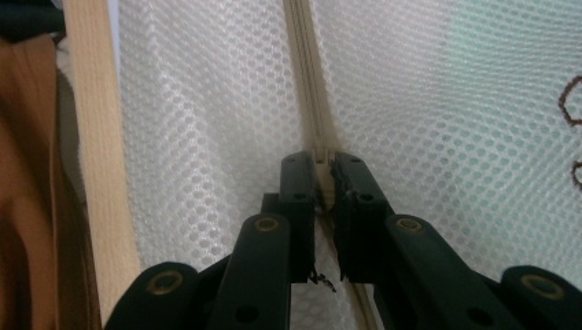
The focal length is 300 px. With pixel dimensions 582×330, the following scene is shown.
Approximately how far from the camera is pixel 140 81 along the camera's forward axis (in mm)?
124

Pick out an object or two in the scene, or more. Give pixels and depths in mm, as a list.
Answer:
- zipper (306, 76): 109 mm

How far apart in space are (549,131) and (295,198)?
0.349 ft

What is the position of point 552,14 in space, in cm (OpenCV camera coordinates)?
(11.7, -6.7, 13.3)

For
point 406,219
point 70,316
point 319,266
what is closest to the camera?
point 406,219

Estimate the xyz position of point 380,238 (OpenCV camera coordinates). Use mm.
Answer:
(22, 18, 73)

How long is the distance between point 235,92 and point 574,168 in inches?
5.09

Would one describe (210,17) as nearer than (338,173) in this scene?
No

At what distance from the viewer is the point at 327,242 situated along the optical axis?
95mm

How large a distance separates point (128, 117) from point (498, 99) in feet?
0.509

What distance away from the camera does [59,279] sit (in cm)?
15.2

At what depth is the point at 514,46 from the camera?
0.131 m

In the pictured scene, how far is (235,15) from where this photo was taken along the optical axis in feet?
0.387

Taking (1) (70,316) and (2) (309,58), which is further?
(1) (70,316)

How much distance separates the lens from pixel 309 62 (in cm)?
11.1

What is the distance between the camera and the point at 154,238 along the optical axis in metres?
0.113

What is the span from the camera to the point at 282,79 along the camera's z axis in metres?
0.111

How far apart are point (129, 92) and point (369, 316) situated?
0.125 meters
